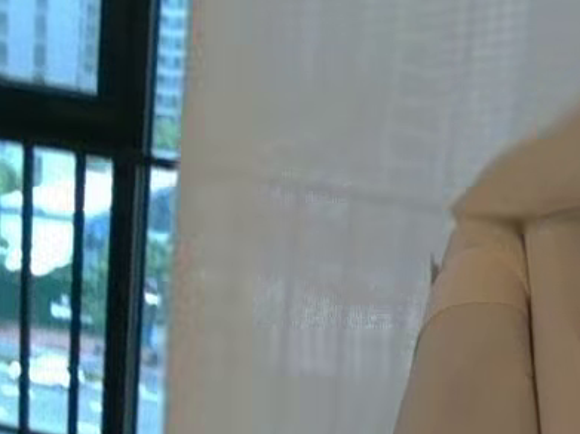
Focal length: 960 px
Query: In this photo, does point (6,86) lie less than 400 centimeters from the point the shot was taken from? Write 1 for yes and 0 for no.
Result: 1
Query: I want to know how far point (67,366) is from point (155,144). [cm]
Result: 58.2 centimeters.
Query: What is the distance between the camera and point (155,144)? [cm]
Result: 216.0 centimeters.
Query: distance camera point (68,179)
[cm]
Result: 222.3 centimeters.
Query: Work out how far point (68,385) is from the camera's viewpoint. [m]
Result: 2.334 meters.
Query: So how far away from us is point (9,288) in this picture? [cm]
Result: 232.0 centimeters.
